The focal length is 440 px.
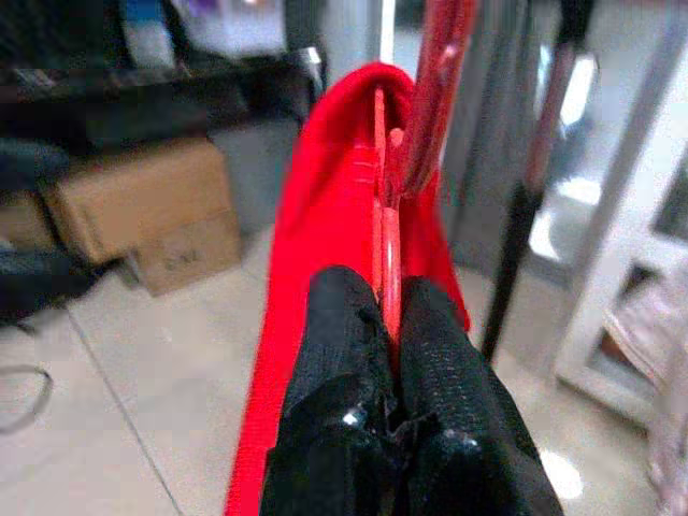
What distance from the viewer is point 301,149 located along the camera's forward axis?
0.515ft

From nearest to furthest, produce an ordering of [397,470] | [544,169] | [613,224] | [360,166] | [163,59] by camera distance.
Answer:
[397,470] → [360,166] → [544,169] → [613,224] → [163,59]

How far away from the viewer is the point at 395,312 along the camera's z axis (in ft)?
0.264

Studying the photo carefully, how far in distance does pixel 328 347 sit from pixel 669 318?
966 millimetres

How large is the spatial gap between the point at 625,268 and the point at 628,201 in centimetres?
13.3

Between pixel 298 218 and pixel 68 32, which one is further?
pixel 68 32

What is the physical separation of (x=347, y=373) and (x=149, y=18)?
1319 millimetres

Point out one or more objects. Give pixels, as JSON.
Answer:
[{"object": "red hanger", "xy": [385, 230]}]

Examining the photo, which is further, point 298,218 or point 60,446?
point 60,446

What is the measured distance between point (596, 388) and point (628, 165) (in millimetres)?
494

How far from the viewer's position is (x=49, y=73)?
3.235 ft

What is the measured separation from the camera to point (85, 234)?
1097mm

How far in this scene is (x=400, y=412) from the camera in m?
0.063

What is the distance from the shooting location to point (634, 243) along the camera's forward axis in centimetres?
82.5

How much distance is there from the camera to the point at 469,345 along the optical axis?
7.0cm

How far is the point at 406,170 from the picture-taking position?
0.244ft

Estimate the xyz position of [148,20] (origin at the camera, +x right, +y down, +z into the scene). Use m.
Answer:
(-0.510, -0.610, 1.103)

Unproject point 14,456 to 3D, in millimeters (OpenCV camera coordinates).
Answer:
(-685, 406, 894)
